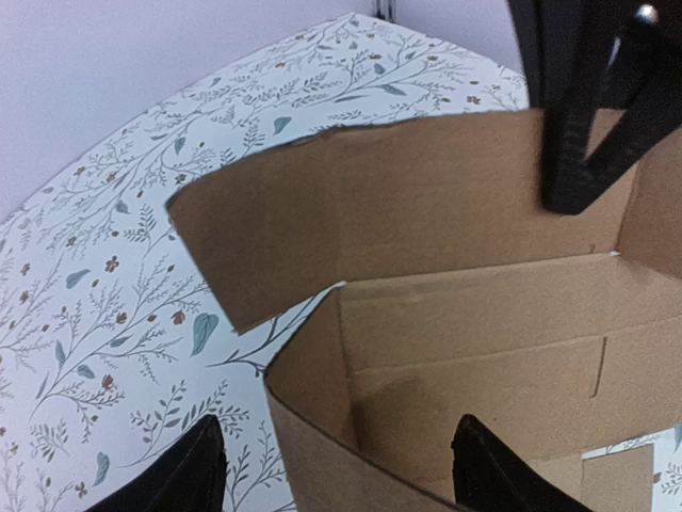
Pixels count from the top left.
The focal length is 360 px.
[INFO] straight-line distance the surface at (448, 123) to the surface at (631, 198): 7.4cm
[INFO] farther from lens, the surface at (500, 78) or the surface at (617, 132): The surface at (500, 78)
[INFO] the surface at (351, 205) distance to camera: 9.4cm
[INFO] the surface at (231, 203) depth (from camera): 7.9cm
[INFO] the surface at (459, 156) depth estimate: 8.7cm
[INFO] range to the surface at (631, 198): 9.4cm
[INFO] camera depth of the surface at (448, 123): 8.2cm
